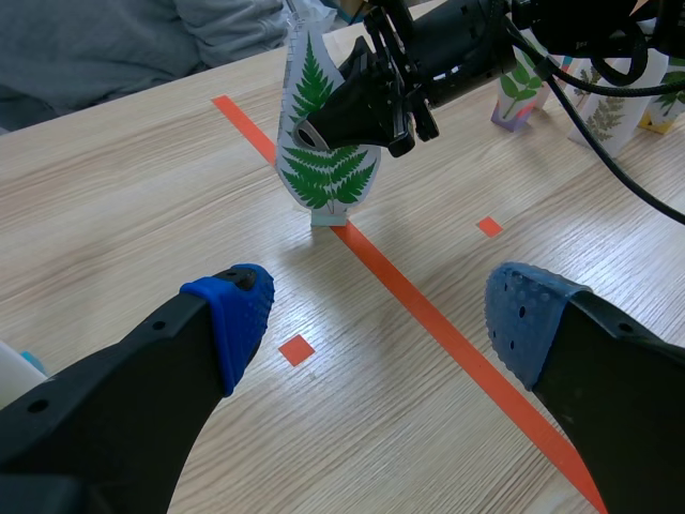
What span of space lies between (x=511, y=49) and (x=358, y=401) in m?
0.252

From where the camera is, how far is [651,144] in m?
0.493

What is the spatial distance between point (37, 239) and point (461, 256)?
1.240 feet

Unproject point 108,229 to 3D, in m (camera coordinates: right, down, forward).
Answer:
(-0.216, -0.033, 0.379)

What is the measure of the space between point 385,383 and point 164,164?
1.035 feet

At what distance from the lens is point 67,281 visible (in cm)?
34.6

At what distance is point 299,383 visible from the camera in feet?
0.999

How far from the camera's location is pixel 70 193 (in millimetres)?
403

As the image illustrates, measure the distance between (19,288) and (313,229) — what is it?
0.246 metres

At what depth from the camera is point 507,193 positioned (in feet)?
1.419

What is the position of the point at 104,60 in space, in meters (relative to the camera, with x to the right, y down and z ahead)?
(-0.379, -0.323, 0.651)

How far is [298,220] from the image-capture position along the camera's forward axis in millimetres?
397

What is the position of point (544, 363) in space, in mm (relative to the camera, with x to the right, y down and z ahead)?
(50, 25, 105)

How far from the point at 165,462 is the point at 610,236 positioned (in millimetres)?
439

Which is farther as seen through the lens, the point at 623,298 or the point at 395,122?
the point at 623,298

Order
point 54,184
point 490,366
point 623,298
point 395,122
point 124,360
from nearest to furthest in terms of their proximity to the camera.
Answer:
point 124,360, point 395,122, point 490,366, point 623,298, point 54,184

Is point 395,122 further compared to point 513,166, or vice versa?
point 513,166

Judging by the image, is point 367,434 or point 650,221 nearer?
point 367,434

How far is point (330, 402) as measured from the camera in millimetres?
298

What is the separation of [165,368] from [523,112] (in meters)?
0.503

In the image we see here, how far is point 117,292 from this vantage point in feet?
1.119

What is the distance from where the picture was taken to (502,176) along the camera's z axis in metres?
0.448

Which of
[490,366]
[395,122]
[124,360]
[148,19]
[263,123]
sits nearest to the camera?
[124,360]
